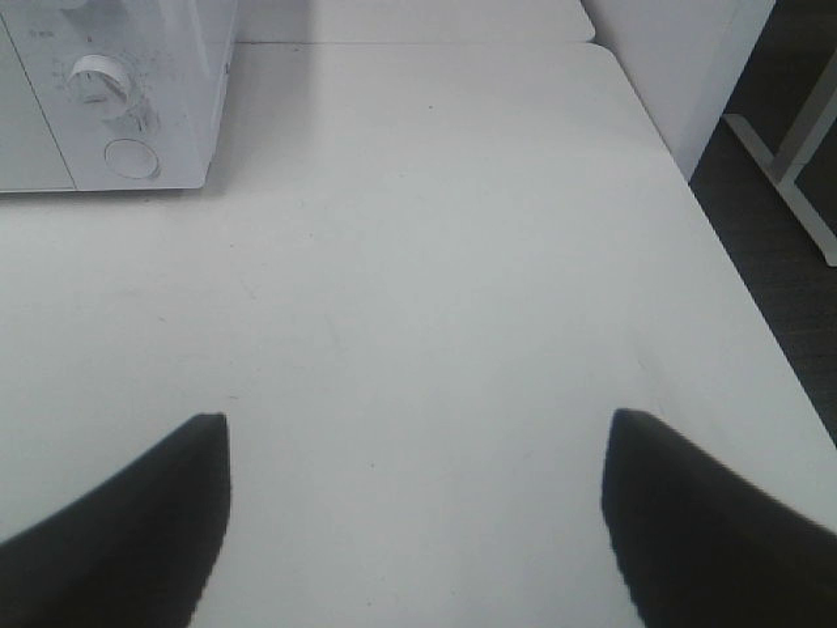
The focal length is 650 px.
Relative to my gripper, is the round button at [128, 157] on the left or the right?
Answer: Left
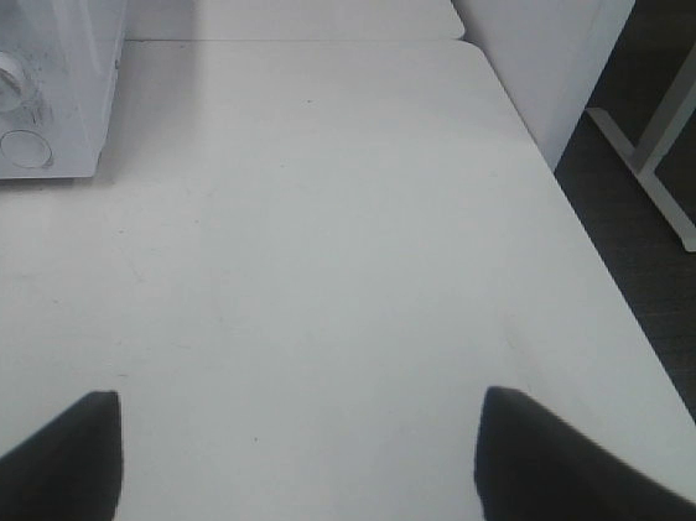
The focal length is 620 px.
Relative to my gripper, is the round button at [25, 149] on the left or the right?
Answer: Left
